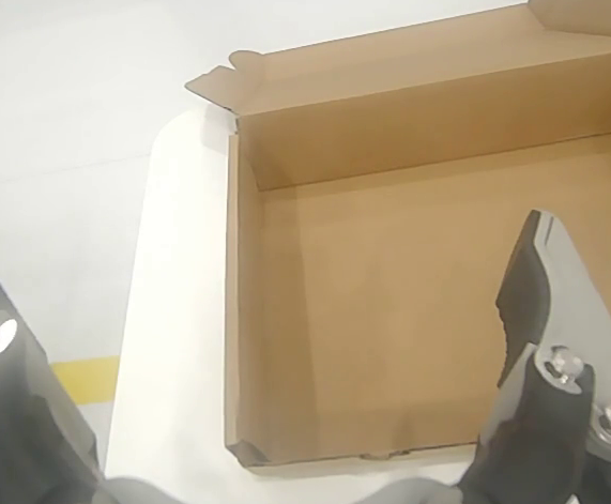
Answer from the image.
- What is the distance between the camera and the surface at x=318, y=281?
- around 0.37 m
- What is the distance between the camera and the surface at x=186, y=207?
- around 0.42 m
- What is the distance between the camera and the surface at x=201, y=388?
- around 0.33 m
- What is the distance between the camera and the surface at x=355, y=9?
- around 1.76 m
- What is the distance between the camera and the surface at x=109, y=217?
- around 1.45 m
